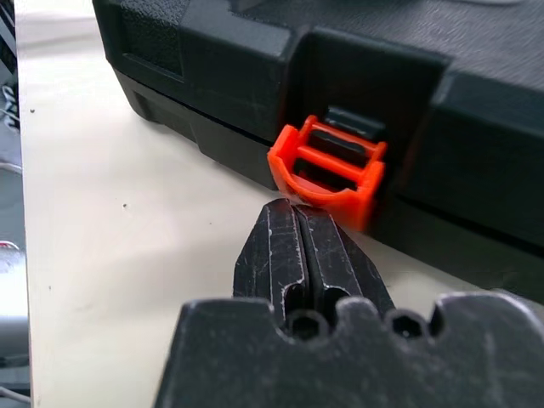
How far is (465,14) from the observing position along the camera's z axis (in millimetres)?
85

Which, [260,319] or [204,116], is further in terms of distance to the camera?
[204,116]

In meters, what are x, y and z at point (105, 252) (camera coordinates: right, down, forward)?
(-0.055, 0.017, 0.111)

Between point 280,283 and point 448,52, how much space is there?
0.061 m

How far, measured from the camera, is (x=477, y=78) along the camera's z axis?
0.067m

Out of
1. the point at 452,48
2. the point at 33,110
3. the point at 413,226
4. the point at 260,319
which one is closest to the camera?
the point at 260,319

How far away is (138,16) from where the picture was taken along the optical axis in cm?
10.3

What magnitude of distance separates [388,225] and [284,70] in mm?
54

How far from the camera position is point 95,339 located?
9.3cm

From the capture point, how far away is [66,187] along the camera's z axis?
0.129 m

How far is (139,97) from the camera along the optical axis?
0.141 m

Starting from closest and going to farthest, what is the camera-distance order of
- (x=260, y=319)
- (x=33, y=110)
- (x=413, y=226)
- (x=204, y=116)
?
(x=260, y=319) < (x=413, y=226) < (x=204, y=116) < (x=33, y=110)

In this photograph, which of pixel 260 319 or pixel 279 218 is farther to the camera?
pixel 279 218

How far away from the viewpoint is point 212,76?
0.097m

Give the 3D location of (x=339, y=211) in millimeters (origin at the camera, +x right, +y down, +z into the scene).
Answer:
(18, 3, 85)

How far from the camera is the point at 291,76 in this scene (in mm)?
84

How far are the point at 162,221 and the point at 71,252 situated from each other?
0.101 ft

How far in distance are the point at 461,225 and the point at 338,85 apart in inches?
1.87

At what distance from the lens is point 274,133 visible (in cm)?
9.7

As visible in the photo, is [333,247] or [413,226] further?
[413,226]

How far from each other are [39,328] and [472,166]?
11.9 centimetres

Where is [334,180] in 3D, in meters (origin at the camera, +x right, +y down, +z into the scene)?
(0.017, -0.005, 0.087)
